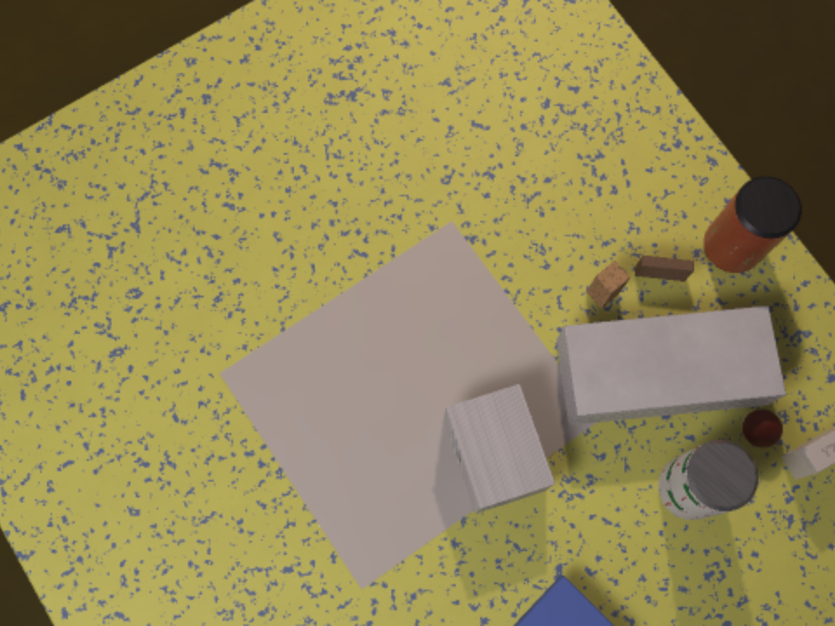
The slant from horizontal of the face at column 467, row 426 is 0°.
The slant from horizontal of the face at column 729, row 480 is 0°.
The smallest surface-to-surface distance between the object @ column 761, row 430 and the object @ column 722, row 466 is 4 cm.
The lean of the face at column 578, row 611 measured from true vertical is 90°.
